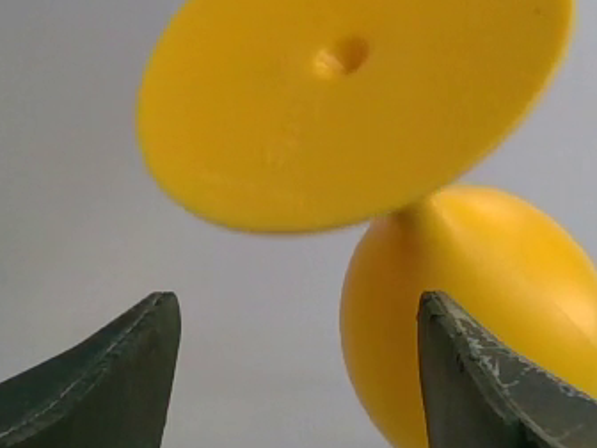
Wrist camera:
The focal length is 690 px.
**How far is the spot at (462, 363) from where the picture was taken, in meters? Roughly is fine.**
0.10

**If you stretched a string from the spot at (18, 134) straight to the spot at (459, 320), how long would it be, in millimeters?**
757

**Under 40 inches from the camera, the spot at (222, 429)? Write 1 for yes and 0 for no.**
1

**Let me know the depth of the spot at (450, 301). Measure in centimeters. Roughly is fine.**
14

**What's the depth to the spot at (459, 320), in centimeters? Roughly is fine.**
12

